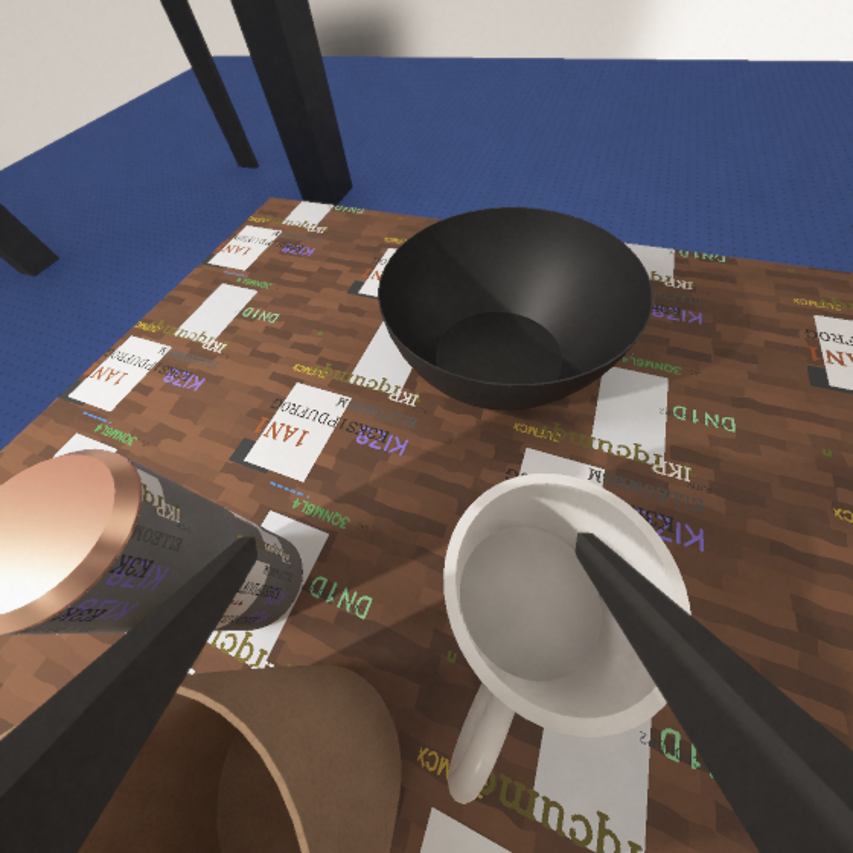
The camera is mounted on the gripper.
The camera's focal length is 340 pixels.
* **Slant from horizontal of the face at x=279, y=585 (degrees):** 90
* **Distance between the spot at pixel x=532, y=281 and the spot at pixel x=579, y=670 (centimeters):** 26.9
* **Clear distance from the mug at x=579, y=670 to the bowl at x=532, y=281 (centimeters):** 4.6
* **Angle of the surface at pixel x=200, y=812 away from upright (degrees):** 4
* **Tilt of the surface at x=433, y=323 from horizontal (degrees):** 54
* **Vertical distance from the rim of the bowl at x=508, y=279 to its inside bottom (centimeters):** 7.0
